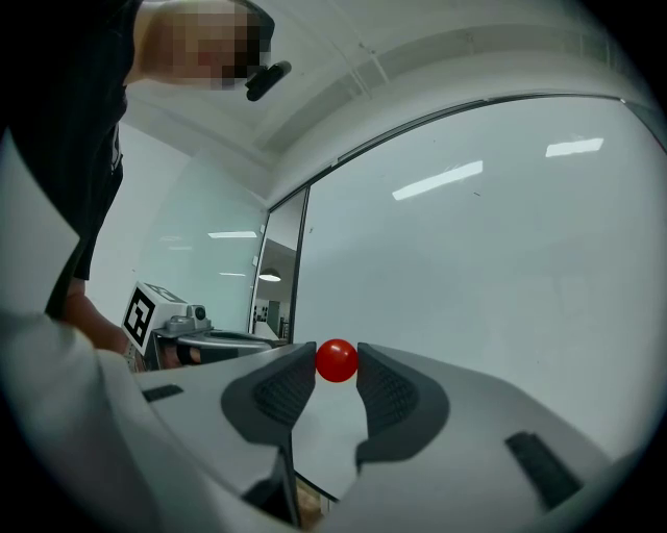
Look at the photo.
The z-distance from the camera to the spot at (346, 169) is 16.1 in.
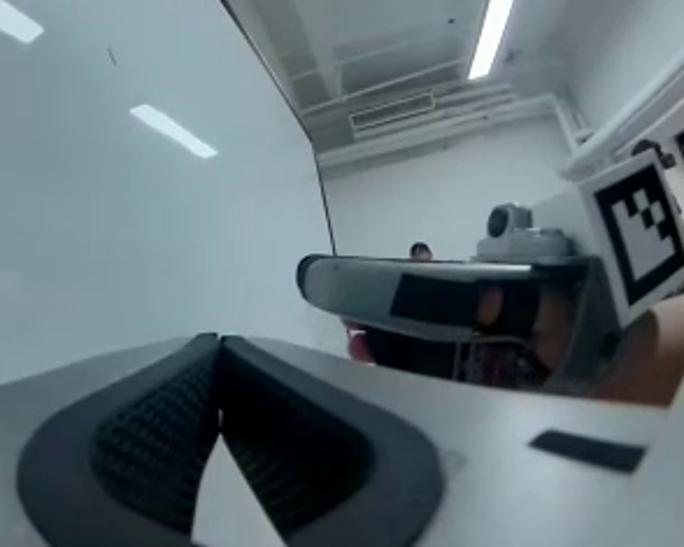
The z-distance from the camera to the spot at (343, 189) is 166.8 in.
